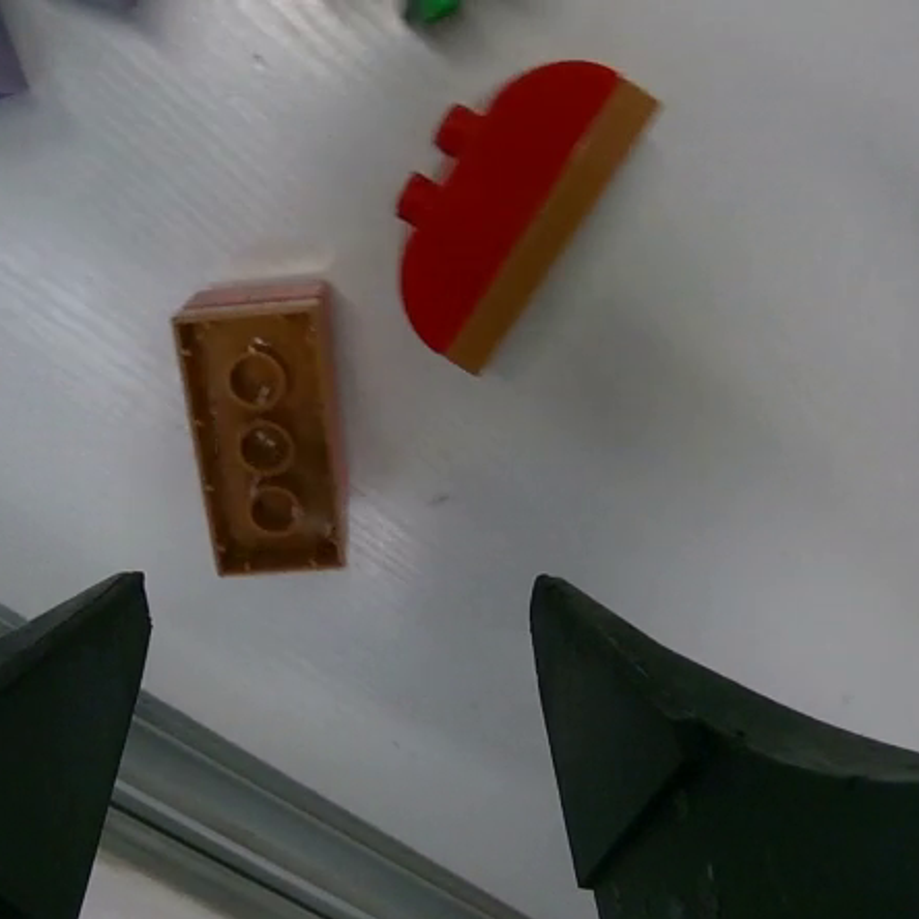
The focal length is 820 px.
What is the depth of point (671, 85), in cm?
18.1
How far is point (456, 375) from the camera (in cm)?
21.1
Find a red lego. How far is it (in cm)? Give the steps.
Position in the image: (541, 156)
Opposite edges: (411, 319), (586, 62)
Size in pixels = sqrt((586 - 411)^2 + (319 - 62)^2) = 311 px
Real size ≈ 5.9 cm
Depth = focal length * real size / size in pixels = 820 * 5.9 / 311 = 15.6 cm
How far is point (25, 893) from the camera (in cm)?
9.8
